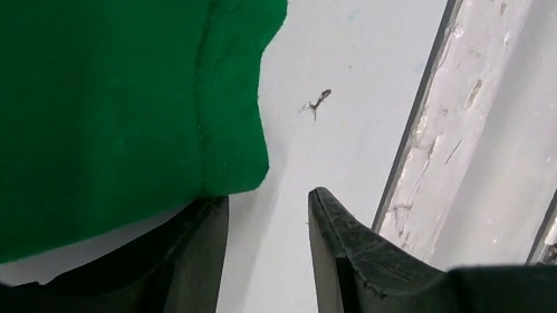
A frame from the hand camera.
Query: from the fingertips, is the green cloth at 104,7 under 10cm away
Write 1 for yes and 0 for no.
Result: 1
